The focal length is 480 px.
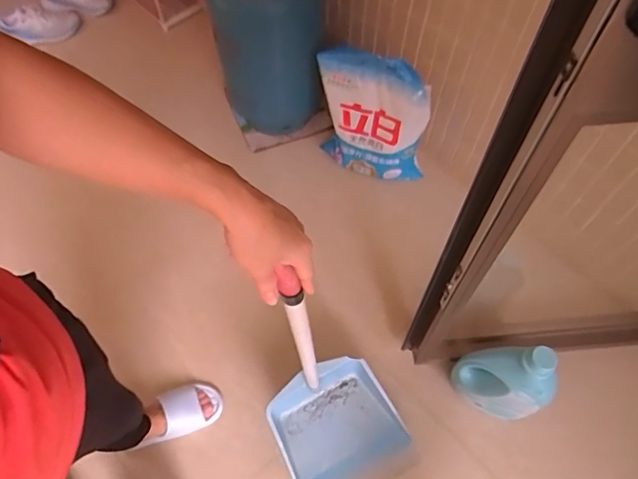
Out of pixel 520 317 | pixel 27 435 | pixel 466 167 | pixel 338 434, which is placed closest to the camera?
pixel 27 435

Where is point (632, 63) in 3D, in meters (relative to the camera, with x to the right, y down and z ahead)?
(0.245, -0.138, 0.375)

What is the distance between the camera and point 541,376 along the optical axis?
908 millimetres

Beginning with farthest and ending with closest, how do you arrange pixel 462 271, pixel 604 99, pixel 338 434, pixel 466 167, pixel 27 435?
pixel 466 167 > pixel 338 434 > pixel 462 271 > pixel 604 99 > pixel 27 435

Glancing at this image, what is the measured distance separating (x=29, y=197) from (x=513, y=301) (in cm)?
120.3

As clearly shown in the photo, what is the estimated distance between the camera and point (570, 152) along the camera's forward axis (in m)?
1.078

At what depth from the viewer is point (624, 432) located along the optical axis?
3.791 feet

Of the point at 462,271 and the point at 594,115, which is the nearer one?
the point at 594,115

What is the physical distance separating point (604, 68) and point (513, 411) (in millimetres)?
873

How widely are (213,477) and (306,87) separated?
1032mm

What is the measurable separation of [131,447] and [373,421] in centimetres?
53.3

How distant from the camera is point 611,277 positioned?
3.890ft

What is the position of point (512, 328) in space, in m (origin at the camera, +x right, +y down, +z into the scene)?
(0.464, 0.214, 1.150)

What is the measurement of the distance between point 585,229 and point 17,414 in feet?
3.980

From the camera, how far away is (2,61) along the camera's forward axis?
0.324 meters

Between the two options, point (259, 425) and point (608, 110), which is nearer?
point (608, 110)

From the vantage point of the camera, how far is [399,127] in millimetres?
1285

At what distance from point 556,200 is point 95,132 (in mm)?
1110

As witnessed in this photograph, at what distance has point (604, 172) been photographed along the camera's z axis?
1070mm

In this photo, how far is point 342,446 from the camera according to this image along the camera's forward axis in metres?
1.028

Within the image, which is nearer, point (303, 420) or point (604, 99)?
point (604, 99)

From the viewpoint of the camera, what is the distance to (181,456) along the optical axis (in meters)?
1.085

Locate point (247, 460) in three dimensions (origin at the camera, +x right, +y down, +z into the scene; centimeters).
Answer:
(-16.4, 51.0, 110.4)
